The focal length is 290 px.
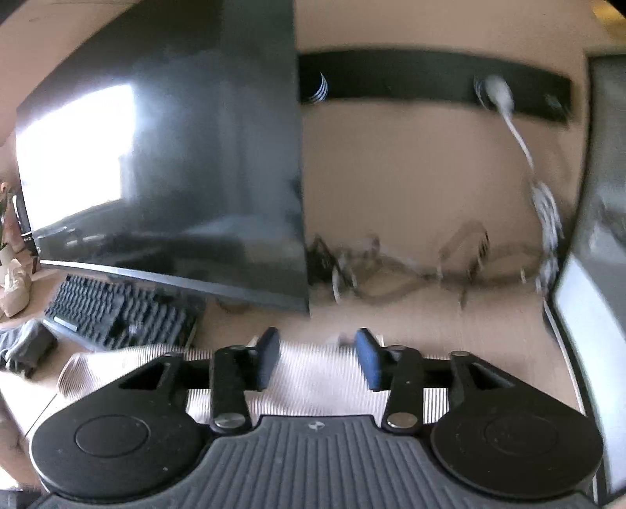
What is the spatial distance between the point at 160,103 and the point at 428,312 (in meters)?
0.477

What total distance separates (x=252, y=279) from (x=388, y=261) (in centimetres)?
26.5

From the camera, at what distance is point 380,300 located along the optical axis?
465 mm

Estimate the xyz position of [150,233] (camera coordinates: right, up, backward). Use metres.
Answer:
(-0.241, 0.047, -0.372)

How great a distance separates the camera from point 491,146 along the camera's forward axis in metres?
0.362

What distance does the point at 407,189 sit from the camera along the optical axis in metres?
0.437

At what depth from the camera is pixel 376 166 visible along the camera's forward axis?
435mm

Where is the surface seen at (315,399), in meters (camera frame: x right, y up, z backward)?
(-0.002, -0.154, -0.314)

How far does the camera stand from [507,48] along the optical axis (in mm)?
269

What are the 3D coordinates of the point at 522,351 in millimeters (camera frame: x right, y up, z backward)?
(297, -124, -336)

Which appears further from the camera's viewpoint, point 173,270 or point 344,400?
point 173,270

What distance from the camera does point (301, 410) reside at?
0.991ft

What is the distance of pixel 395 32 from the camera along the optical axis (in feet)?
1.031

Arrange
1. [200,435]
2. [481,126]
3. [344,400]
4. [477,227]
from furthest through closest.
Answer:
[477,227] → [481,126] → [344,400] → [200,435]

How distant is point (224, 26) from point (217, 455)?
0.347 metres

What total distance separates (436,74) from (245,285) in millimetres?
395

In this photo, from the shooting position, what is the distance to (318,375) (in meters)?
0.338

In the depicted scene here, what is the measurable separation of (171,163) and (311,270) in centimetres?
28.5

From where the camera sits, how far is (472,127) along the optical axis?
359mm

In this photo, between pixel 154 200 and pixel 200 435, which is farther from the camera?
pixel 154 200

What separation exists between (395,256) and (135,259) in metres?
0.430

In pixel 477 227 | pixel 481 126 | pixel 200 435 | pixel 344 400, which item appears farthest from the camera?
pixel 477 227

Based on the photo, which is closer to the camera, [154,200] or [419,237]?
[154,200]
